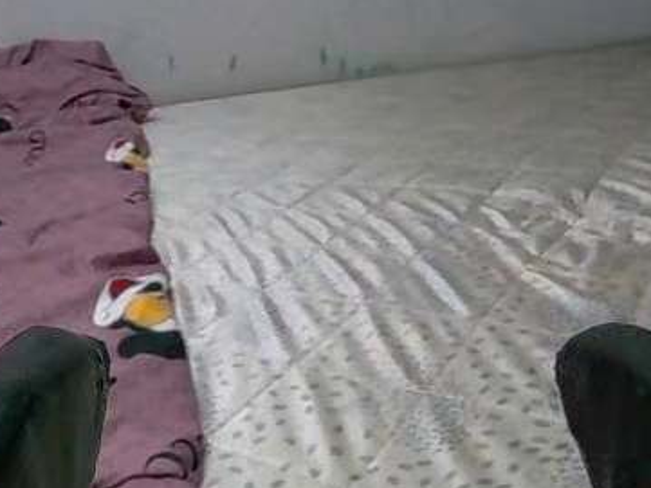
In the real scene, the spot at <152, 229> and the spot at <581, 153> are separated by 51.9 centimetres, point to point.
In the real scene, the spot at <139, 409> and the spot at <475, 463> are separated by 19.1 centimetres, point to point.
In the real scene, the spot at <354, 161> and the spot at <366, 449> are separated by 58.9 centimetres, point to point.
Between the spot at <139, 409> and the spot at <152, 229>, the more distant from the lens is the spot at <152, 229>.
